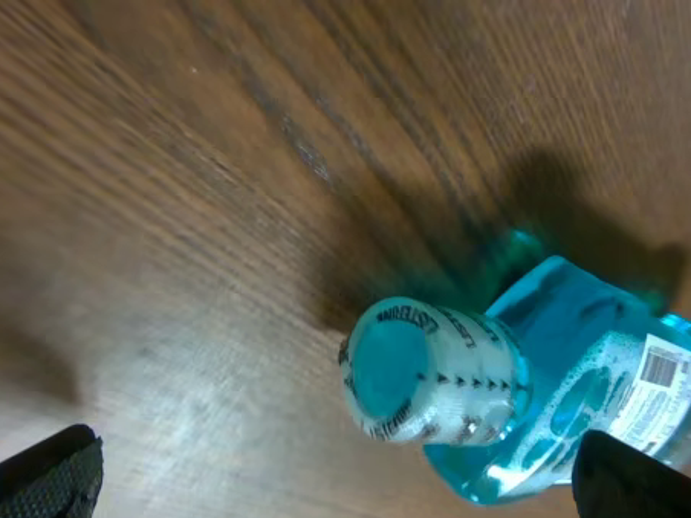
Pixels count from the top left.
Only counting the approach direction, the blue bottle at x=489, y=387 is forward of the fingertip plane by 0.7 inches.
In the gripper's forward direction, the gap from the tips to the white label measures 1.9 inches.
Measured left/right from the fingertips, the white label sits 3.9 inches right.
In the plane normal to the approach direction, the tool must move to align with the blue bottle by 1.4 inches right and 0.1 inches up.
